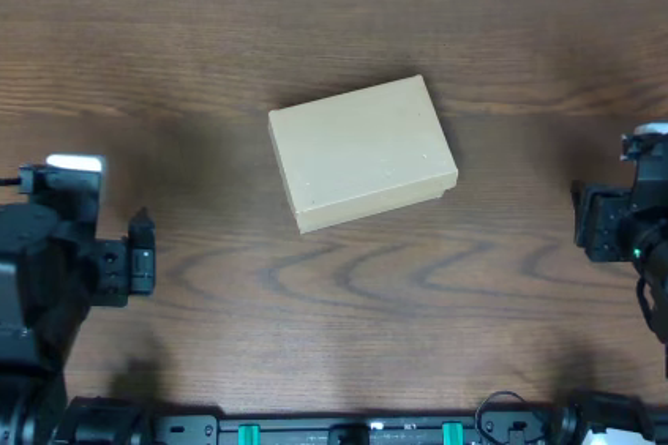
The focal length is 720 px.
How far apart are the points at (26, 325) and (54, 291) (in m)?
0.032
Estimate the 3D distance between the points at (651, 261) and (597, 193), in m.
0.090
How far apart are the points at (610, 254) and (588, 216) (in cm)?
4.0
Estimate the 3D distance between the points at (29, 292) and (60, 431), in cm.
27.4
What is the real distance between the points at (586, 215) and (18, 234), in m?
0.492
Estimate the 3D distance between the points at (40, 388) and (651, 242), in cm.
48.6
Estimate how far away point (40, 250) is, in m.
0.457
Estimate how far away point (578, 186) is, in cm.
73.2
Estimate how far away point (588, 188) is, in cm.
67.2
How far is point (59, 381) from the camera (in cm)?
46.6
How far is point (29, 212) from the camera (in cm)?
48.0
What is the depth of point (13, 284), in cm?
43.7
